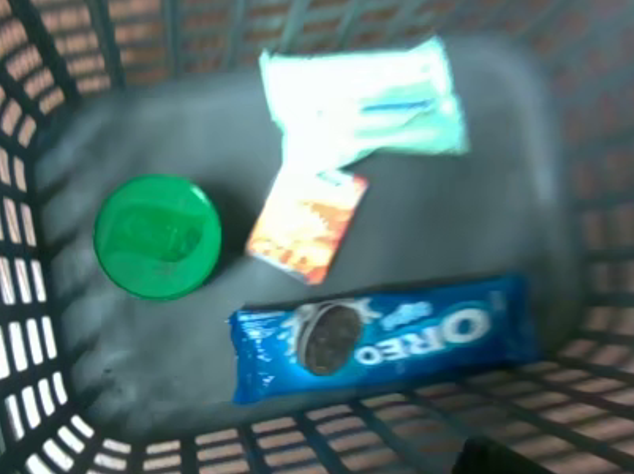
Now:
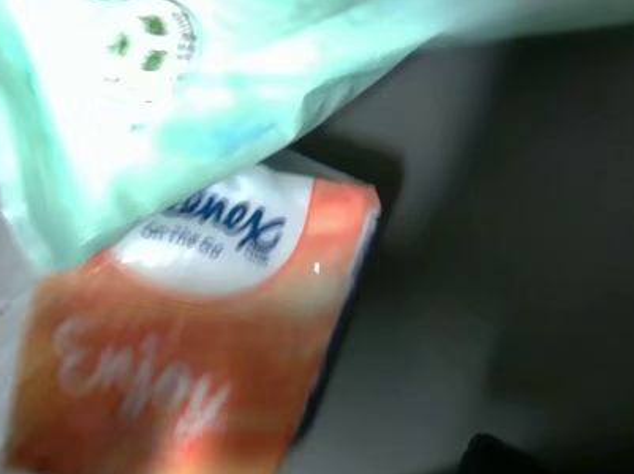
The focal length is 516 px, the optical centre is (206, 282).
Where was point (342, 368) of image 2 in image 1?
[343, 249]
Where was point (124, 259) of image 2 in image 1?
[300, 187]
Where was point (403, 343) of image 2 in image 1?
[363, 243]
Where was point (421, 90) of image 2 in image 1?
[373, 167]
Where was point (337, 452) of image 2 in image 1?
[339, 279]
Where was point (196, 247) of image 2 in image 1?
[320, 187]
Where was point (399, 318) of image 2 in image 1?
[362, 234]
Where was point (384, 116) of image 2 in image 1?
[363, 172]
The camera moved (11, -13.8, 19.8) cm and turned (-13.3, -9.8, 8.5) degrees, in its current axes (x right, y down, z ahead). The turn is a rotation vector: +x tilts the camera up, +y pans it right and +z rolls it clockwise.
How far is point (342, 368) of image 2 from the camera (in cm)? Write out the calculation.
Match in image 1: (343, 249)
Lens distortion: small
Corrected for the turn = (343, 249) rotated by (13.3, 9.8, -8.5) degrees = (436, 89)
Shift in y = 89 - 368 = -279 px
Pixels from centre = 89 - 282 = -193 px
Depth = (focal length * move down - pixels from centre * move ahead) / shift = (516 * (-13.8) - (-193) * 19.8) / (-279) = (-7120.8 - (-3821.4)) / (-279) = -3299.4 / (-279) = 11.8 cm
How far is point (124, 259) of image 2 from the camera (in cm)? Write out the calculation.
Match in image 1: (300, 187)
Lens distortion: small
Corrected for the turn = (300, 187) rotated by (13.3, 9.8, -8.5) degrees = (380, 25)
Shift in x = 380 - 124 = 256 px
Pixels from centre = 380 - 206 = 174 px
Depth = (focal length * move right - pixels from centre * move ahead) / shift = (516 * 11 - 174 * 19.8) / 256 = (5676 - 3445.2) / 256 = 2230.8 / 256 = 8.7 cm
